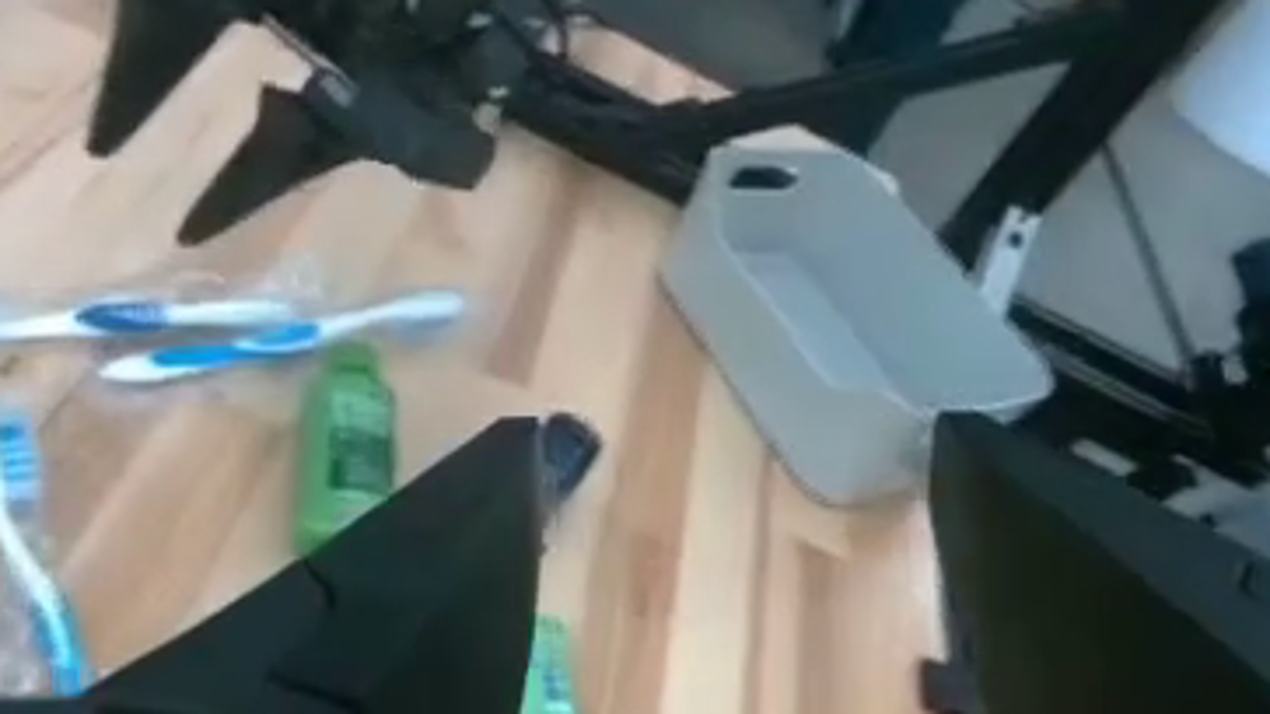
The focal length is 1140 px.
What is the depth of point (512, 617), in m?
0.088
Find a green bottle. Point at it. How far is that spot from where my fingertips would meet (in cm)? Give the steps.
Where the fingertips would meet: at (752, 444), depth ~ 11.0 cm
Green bottle: at (348, 428), depth ~ 44.5 cm
Ahead = object depth - fingertip depth = 44.5 - 11.0 = 33.5 cm
Right of the fingertips ~ -12.8 cm
Down from the fingertips ~ 5.3 cm
Straight-line distance = sqrt(ahead**2 + right**2 + down**2) = sqrt(33.5**2 + (-12.8)**2 + 5.3**2) = 36.3 cm
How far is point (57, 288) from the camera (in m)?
0.461
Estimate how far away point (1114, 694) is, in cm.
7.4
